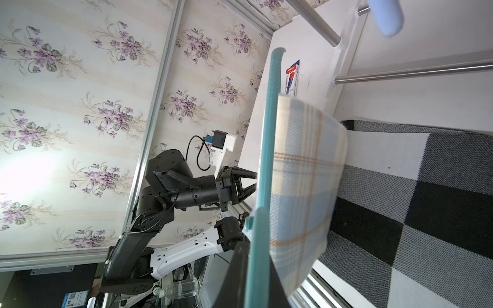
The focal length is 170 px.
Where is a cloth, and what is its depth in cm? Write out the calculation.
Position in the image: (310, 149)
Opposite edges: (300, 284), (313, 107)
Apparent size = √((313 − 300)² + (284 − 107)²) = 177 px
Real size ≈ 23.7 cm
Distance = focal length × real size ÷ apparent size = 170 × 23.7 ÷ 177 = 22.8 cm
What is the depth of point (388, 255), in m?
0.303
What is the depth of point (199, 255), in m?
0.486
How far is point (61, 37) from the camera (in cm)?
50.2
